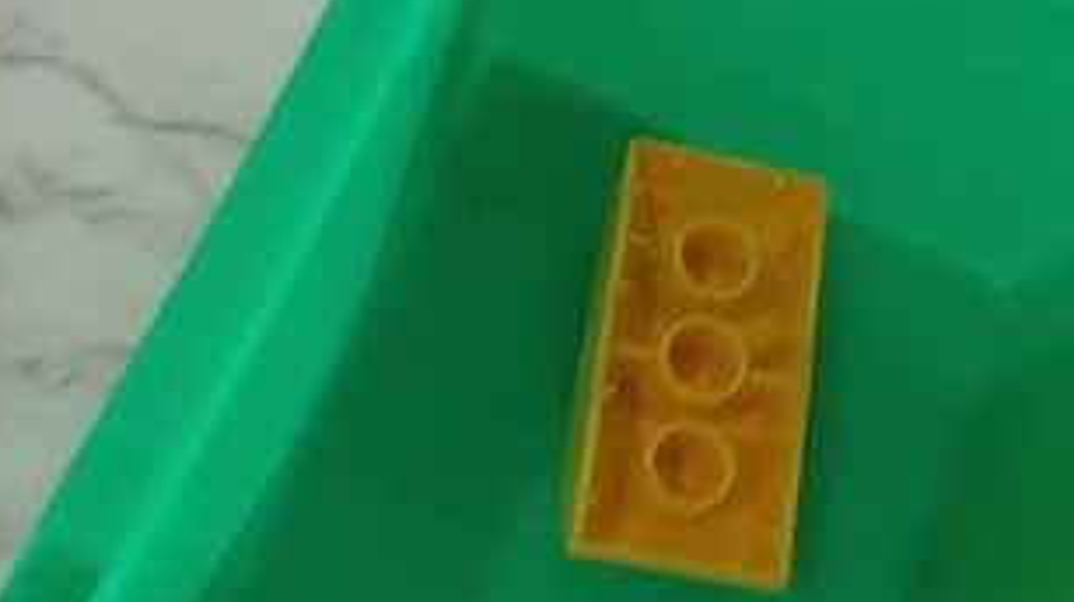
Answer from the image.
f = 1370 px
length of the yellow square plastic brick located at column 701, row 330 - 0.063 m
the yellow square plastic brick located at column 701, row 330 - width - 0.033 m
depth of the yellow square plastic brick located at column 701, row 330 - 0.203 m
